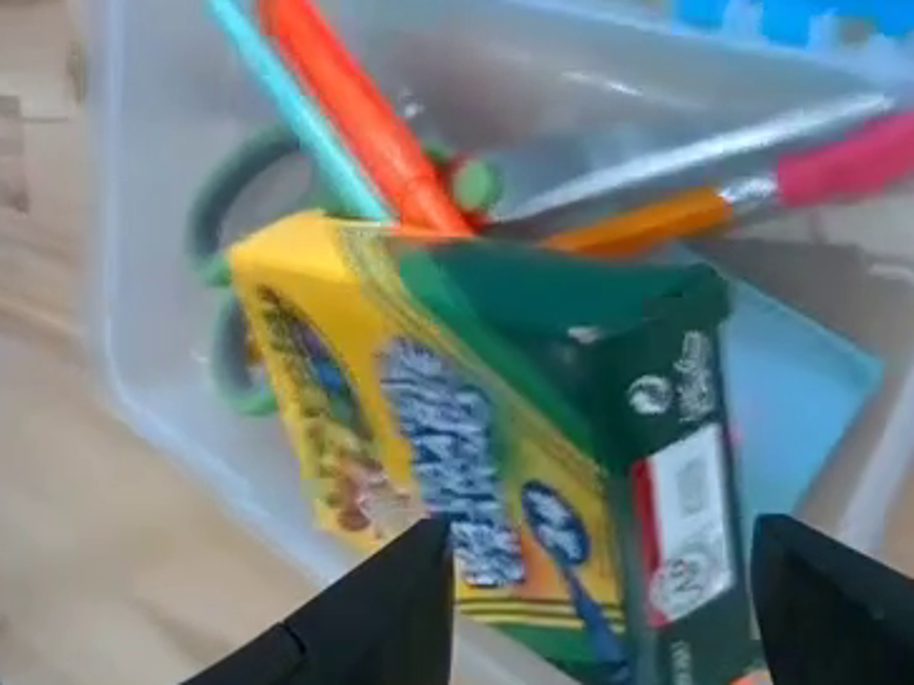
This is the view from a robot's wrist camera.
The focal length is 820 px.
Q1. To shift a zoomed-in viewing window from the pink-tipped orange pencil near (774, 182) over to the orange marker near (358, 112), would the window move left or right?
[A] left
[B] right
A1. A

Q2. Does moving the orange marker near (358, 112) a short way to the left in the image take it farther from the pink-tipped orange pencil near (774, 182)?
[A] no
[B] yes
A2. B

